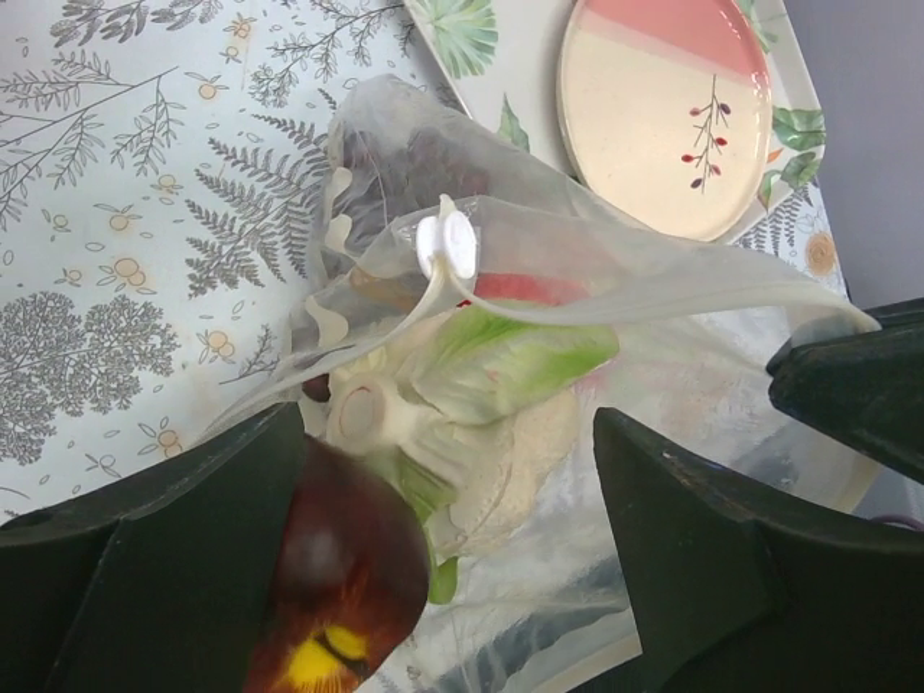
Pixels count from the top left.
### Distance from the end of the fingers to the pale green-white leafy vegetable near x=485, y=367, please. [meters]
0.052 meters

